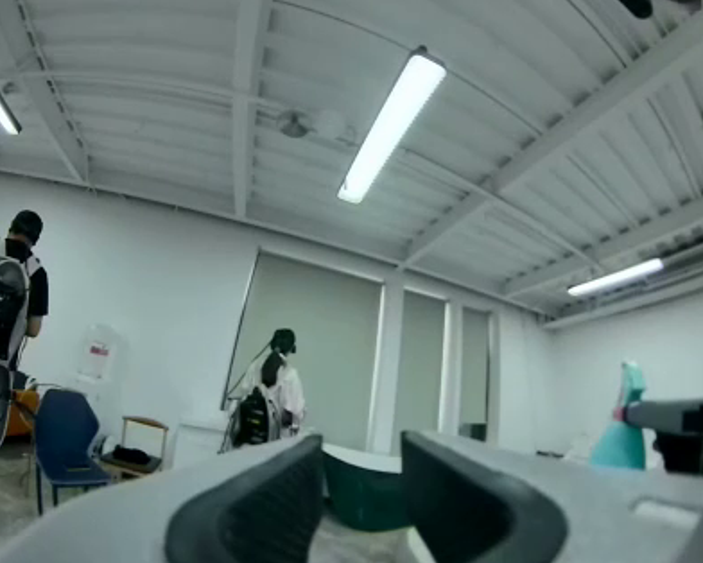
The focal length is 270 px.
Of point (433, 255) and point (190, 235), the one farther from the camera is point (433, 255).
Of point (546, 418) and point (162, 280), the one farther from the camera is point (546, 418).
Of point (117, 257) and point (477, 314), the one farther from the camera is point (477, 314).
